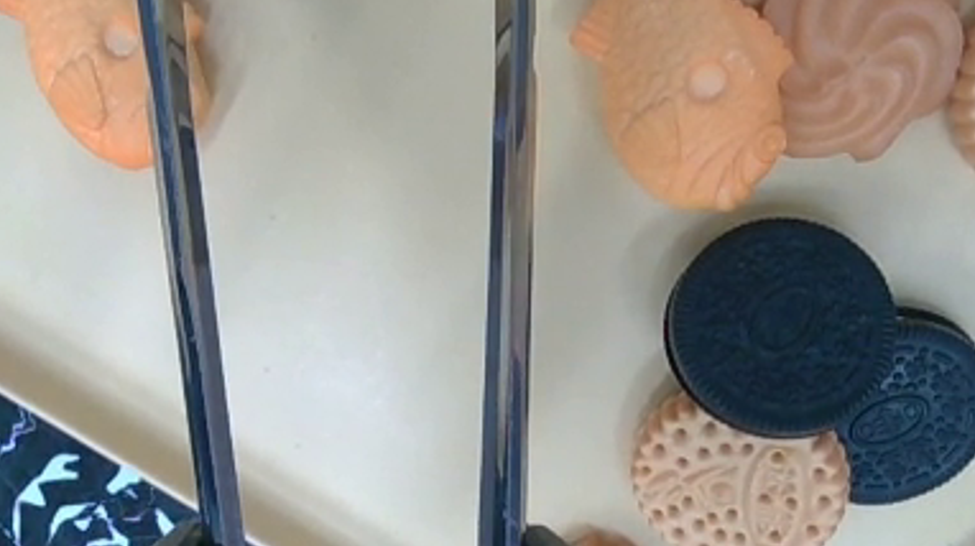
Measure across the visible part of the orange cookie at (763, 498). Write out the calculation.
Physical size: about 4.6 cm
Endpoints: (634, 463), (841, 519)
Apparent size = sqrt((841 - 634)^2 + (519 - 463)^2) = 214 px
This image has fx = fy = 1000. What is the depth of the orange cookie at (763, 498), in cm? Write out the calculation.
Depth = focal length * physical size / apparent size = 1000 * 4.6 / 214 = 21.5 cm
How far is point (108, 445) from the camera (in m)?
0.25
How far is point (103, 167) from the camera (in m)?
0.23
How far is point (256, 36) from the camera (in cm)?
21.0
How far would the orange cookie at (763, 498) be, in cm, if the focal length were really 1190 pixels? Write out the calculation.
Depth = focal length * physical size / apparent size = 1190 * 4.6 / 214 = 25.6 cm
